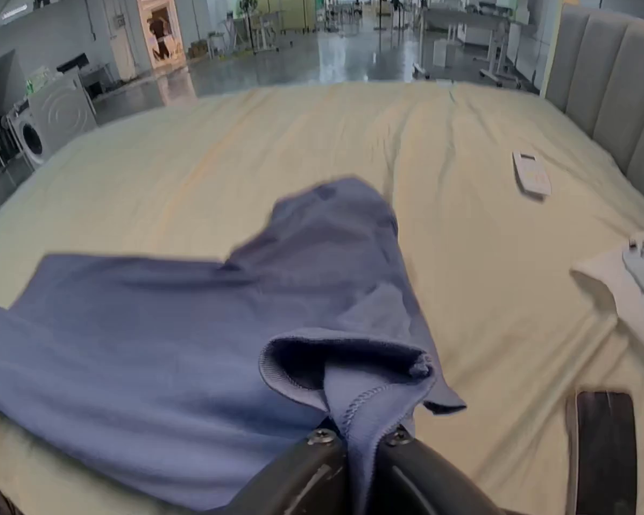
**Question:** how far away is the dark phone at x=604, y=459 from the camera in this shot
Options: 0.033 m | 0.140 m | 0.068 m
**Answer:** 0.140 m

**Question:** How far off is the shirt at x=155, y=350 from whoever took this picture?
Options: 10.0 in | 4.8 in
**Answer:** 10.0 in

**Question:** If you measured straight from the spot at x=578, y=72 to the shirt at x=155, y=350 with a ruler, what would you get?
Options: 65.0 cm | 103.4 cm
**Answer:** 103.4 cm

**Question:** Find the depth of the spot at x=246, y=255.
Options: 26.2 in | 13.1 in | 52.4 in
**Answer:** 13.1 in

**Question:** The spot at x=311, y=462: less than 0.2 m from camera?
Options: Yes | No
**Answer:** Yes

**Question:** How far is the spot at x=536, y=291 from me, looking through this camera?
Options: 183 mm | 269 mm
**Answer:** 269 mm

